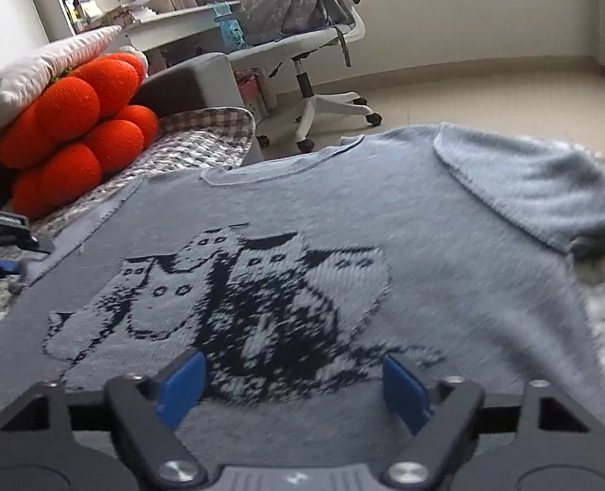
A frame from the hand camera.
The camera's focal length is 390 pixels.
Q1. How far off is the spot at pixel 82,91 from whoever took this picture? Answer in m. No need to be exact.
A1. 0.6 metres

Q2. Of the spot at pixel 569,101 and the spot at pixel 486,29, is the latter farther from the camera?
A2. yes

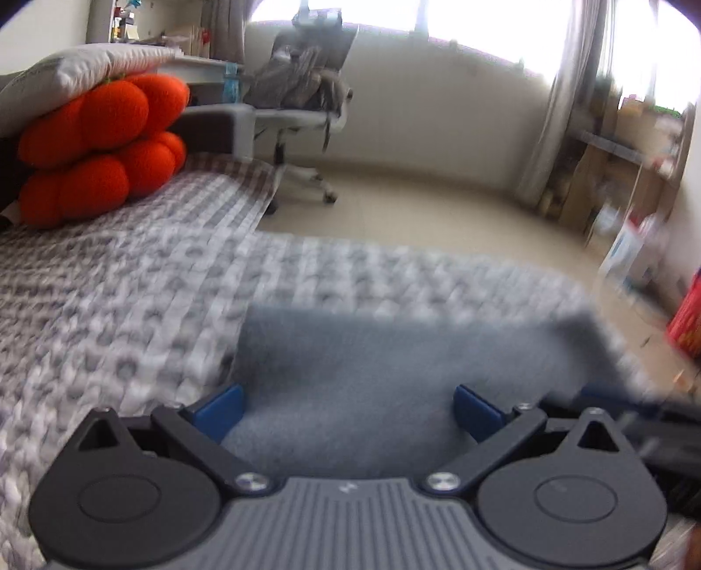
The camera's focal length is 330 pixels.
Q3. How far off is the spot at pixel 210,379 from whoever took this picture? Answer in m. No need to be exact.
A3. 0.2 metres

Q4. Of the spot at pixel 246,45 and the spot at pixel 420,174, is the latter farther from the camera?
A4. yes

